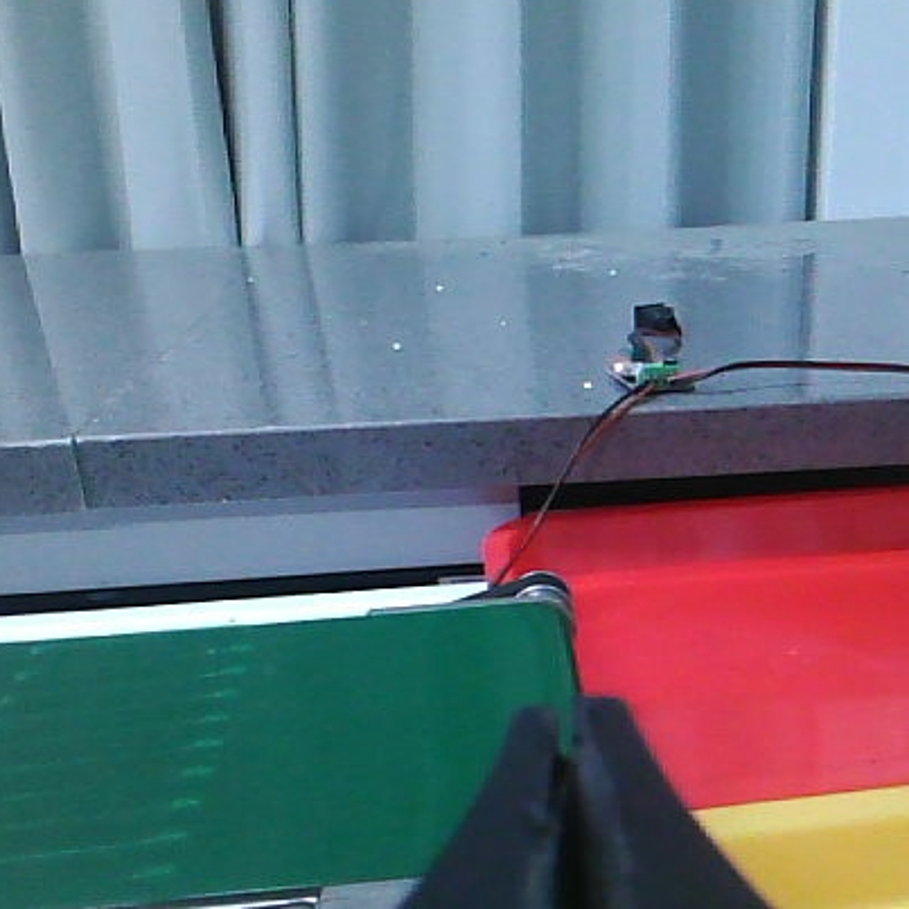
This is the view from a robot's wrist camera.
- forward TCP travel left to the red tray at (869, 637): 37.8 cm
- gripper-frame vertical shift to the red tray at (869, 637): 18.4 cm down
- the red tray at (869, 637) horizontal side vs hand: Right
